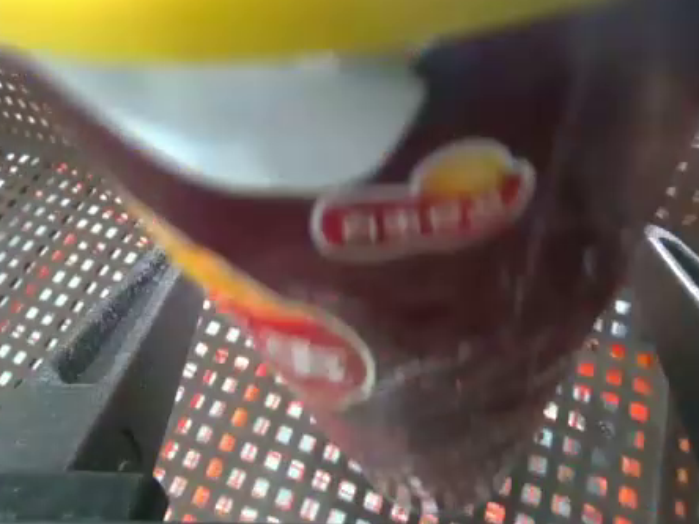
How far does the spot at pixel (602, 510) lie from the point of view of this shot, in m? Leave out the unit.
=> 0.183
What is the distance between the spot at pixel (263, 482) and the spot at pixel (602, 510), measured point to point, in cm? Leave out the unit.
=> 13.2
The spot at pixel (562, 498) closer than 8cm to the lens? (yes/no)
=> No.
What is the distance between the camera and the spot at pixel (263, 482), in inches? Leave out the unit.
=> 8.4
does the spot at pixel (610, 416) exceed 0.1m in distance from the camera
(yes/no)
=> Yes.
